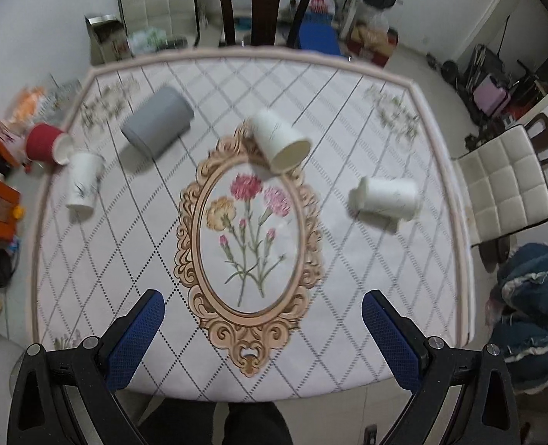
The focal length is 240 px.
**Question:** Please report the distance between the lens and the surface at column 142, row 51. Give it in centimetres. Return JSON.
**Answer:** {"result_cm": 74.6}

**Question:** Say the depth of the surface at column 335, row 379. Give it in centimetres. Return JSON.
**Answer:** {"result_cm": 29.3}

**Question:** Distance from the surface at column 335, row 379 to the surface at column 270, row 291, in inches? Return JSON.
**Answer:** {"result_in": 6.9}

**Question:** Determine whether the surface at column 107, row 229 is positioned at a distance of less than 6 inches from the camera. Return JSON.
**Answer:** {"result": false}

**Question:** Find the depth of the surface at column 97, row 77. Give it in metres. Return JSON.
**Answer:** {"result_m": 0.393}

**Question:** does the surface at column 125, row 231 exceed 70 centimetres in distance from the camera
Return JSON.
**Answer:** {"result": false}

